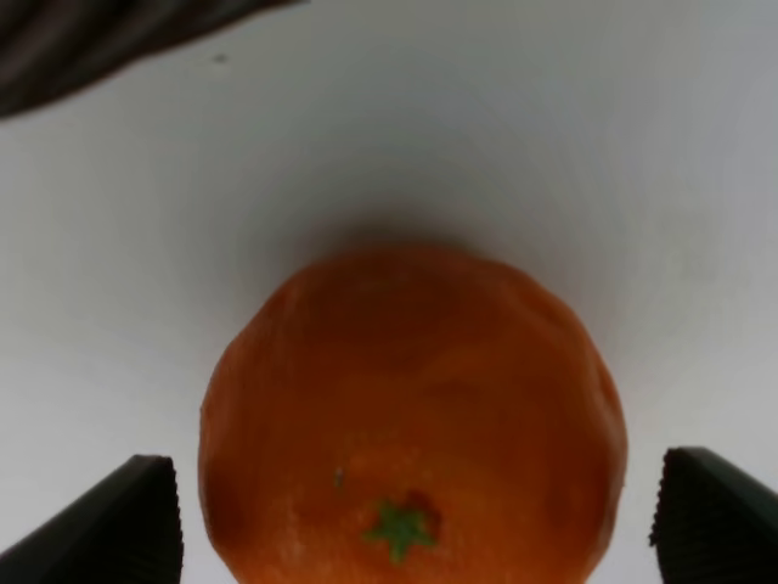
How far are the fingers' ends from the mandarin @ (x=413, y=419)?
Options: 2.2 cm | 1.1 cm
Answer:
2.2 cm
